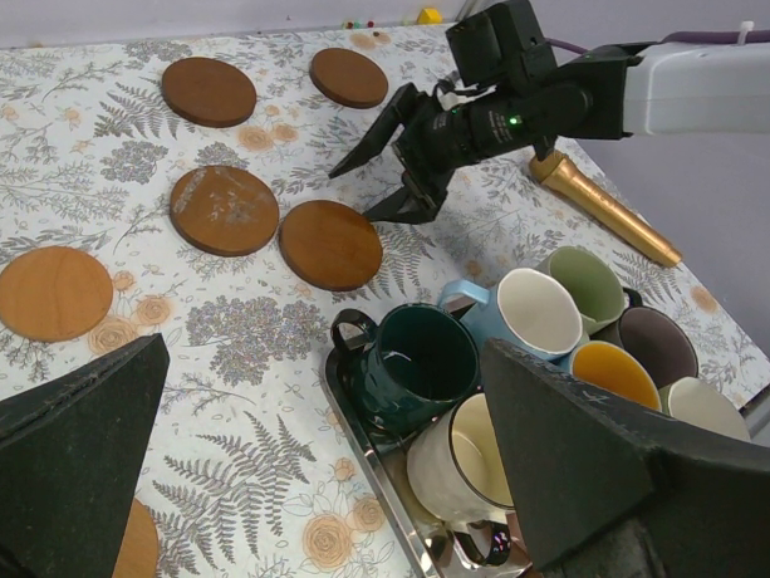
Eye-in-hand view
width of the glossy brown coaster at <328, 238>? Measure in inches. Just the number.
4
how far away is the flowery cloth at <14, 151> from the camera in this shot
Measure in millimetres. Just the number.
515
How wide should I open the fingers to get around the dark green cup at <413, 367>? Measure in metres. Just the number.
0.11
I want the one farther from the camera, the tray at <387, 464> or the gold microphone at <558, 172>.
gold microphone
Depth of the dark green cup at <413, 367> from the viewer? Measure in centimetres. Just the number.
50
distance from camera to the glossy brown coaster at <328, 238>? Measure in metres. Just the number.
0.56
